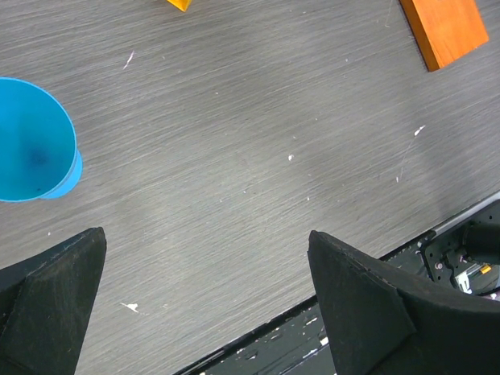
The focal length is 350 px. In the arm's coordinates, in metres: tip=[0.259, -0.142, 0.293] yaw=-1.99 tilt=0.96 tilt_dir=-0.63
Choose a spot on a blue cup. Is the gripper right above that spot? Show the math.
Blue cup: at (6, 135)
Going straight down, the gripper lands at: (142, 220)
Offset right in the picture ≈ -0.125 m
Offset up in the picture ≈ 0.077 m
Picture right, in the arm's axes = (cos(yaw), sin(yaw)) = (cos(-1.99), sin(-1.99)) = (-0.407, -0.913)
Picture up, in the arm's axes = (-sin(yaw), cos(yaw)) = (0.913, -0.407)
Move = offset right × picture right + offset up × picture up = -0.125 × (-0.407, -0.913) + 0.077 × (0.913, -0.407) = (0.121, 0.083) m
Goal = tip + move = (0.259, -0.142) + (0.121, 0.083) = (0.380, -0.059) m
Length of the move = √(0.121² + 0.083²) = 0.147 m
Lined up (within 0.02 m)? 0.147 ≥ 0.02, so no
